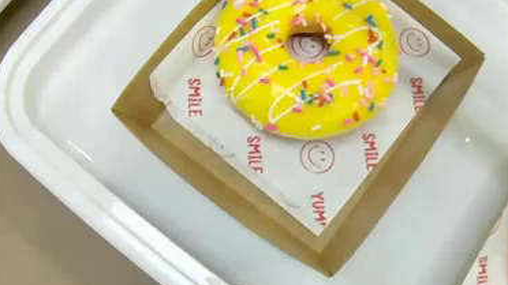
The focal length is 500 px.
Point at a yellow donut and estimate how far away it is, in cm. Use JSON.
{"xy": [291, 97], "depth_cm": 22.6}
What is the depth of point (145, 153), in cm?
24.7
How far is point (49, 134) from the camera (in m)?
0.238
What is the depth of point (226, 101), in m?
0.256
